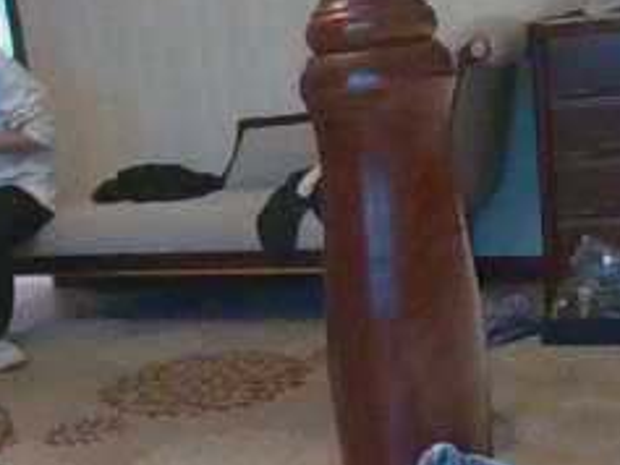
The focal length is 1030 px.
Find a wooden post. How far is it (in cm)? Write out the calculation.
Pixel: (404, 304)
Edge pixels: (311, 117), (449, 102)
Apparent size = √((449 - 311)² + (117 - 102)²) = 139 px
Actual size ≈ 7.9 cm
Distance = focal length × actual size / apparent size = 1030 × 7.9 / 139 = 58.5 cm
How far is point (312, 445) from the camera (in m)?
2.322
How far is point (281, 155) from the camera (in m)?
3.758
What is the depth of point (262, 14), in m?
3.772
